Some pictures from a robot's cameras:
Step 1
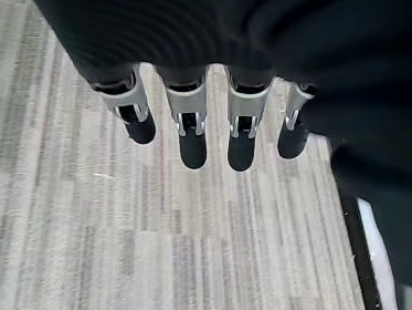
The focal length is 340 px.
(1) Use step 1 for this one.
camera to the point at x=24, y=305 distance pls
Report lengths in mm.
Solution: 511 millimeters
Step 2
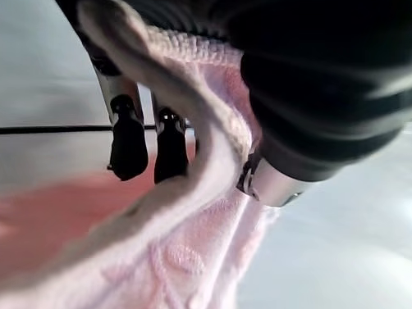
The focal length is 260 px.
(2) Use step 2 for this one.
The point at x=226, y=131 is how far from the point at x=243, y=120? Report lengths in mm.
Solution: 28 millimeters
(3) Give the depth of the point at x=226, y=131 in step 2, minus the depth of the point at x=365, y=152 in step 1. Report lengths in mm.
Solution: 54 millimeters
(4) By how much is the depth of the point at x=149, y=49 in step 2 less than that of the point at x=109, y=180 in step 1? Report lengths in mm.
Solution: 569 millimeters
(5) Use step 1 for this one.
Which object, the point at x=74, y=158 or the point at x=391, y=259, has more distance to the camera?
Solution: The point at x=74, y=158
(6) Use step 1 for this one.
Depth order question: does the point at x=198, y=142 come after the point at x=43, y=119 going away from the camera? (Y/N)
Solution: N
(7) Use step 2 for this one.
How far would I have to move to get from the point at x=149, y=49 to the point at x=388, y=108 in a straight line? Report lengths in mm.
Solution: 75 millimeters
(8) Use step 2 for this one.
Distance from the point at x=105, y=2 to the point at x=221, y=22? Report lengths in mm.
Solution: 35 millimeters
